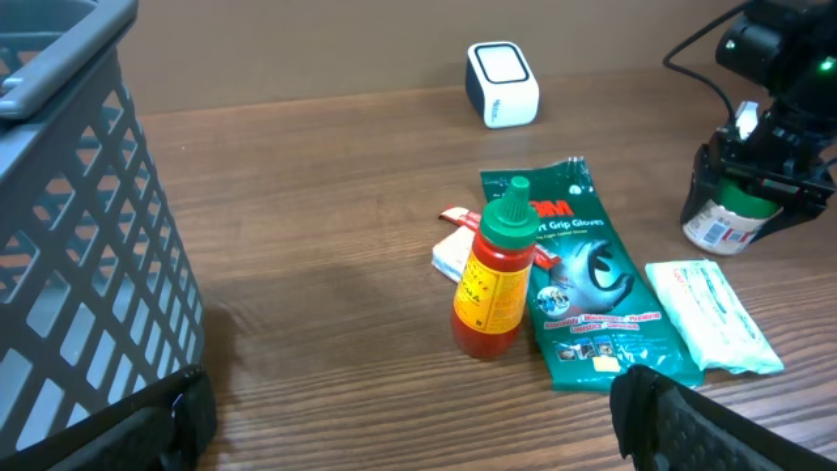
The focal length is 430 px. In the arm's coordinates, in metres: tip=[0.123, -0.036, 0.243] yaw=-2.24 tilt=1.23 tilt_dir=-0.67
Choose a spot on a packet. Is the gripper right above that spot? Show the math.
Packet: pixel (716, 326)
Going straight down, the gripper lands: below the image
Error right in the image ~ 0.271 m
Error up in the image ~ 0.166 m
Image right, in the arm's axes = (cos(yaw), sin(yaw)) = (cos(-2.24), sin(-2.24)) = (-0.620, -0.784)
Image up, in the arm's axes = (-sin(yaw), cos(yaw)) = (0.784, -0.620)
Move = error right * image right + error up * image up = 0.271 * (-0.620, -0.784) + 0.166 * (0.784, -0.620) = (-0.038, -0.315) m
New position = tip + move = (0.123, -0.036) + (-0.038, -0.315) = (0.085, -0.351) m
Distance to move = sqrt((-0.038)**2 + (-0.315)**2) = 0.317 m
Lined up (within 0.02 m)? 0.317 >= 0.02, so no
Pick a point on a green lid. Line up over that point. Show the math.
Green lid: pixel (510, 223)
Going straight down, the gripper lands: below the image
Error right in the image ~ 0.063 m
Error up in the image ~ 0.165 m
Image right, in the arm's axes = (cos(yaw), sin(yaw)) = (cos(-2.24), sin(-2.24)) = (-0.620, -0.784)
Image up, in the arm's axes = (-sin(yaw), cos(yaw)) = (0.784, -0.620)
Move = error right * image right + error up * image up = 0.063 * (-0.620, -0.784) + 0.165 * (0.784, -0.620) = (0.090, -0.152) m
New position = tip + move = (0.123, -0.036) + (0.090, -0.152) = (0.213, -0.188) m
Distance to move = sqrt(0.090**2 + (-0.152)**2) = 0.177 m
Already lined up (within 0.02 m)? 0.177 >= 0.02, so no
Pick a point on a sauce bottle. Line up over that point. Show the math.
Sauce bottle: pixel (489, 300)
Going straight down, the gripper lands: below the image
Error right in the image ~ 0.058 m
Error up in the image ~ 0.151 m
Image right, in the arm's axes = (cos(yaw), sin(yaw)) = (cos(-2.24), sin(-2.24)) = (-0.620, -0.784)
Image up, in the arm's axes = (-sin(yaw), cos(yaw)) = (0.784, -0.620)
Move = error right * image right + error up * image up = 0.058 * (-0.620, -0.784) + 0.151 * (0.784, -0.620) = (0.082, -0.139) m
New position = tip + move = (0.123, -0.036) + (0.082, -0.139) = (0.205, -0.175) m
Distance to move = sqrt(0.082**2 + (-0.139)**2) = 0.161 m
Already lined up (within 0.02 m)? 0.161 >= 0.02, so no
